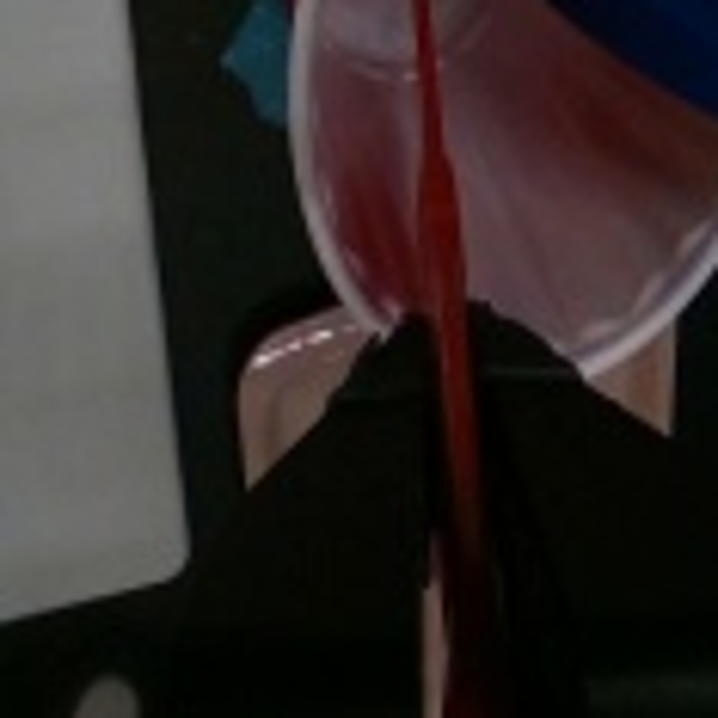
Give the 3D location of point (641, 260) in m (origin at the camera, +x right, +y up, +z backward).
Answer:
(0.062, 0.016, -0.209)

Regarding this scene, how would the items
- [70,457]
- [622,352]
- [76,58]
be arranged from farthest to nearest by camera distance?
[70,457]
[76,58]
[622,352]

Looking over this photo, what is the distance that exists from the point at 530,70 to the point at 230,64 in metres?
0.085

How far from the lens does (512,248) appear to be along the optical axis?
22.9 centimetres

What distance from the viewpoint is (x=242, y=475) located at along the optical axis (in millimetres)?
325

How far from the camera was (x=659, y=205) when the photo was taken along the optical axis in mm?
211

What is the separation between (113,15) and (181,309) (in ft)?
0.235

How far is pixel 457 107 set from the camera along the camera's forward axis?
26.3 cm

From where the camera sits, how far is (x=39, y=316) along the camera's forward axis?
0.285 meters

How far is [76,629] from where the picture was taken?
1.088 ft

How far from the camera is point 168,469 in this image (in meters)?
0.318

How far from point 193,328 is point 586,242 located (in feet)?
0.433

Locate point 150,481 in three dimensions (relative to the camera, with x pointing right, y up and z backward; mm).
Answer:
(-67, -29, -317)

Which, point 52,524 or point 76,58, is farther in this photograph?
point 52,524

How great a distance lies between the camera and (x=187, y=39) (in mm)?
266

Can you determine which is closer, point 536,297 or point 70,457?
point 536,297

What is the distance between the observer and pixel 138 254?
286 mm

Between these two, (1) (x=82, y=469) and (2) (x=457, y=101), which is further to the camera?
(1) (x=82, y=469)

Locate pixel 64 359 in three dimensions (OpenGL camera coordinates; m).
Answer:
(-0.088, 0.000, -0.293)

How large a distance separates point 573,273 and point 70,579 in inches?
7.50

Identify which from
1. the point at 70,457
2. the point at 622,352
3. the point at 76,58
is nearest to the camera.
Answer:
the point at 622,352

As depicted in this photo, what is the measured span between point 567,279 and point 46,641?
0.678 feet

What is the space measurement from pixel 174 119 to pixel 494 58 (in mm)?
92
